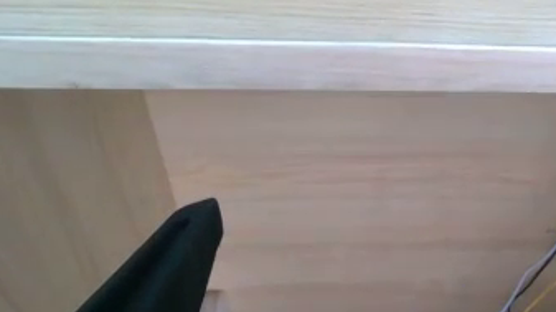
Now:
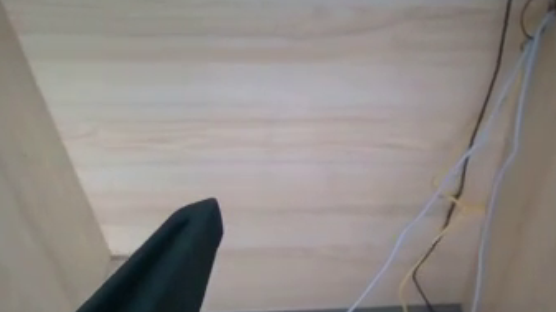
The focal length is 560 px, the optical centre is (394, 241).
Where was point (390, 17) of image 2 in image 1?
hidden
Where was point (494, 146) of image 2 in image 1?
out of view
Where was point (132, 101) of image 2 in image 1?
[249, 137]
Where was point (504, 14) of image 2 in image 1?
out of view
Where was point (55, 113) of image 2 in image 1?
[165, 149]
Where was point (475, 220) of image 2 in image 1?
out of view
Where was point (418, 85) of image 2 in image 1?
[552, 118]
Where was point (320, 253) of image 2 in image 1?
[416, 287]
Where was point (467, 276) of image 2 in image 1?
out of view
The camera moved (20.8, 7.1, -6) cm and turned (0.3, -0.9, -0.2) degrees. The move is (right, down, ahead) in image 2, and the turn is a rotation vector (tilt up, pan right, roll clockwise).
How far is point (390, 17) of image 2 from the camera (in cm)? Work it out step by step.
In image 1: hidden, so can't triangulate
Estimated depth ≈ 79.3 cm
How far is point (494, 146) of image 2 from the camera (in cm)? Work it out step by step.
In image 1: out of view, so can't triangulate
Estimated depth ≈ 96.2 cm
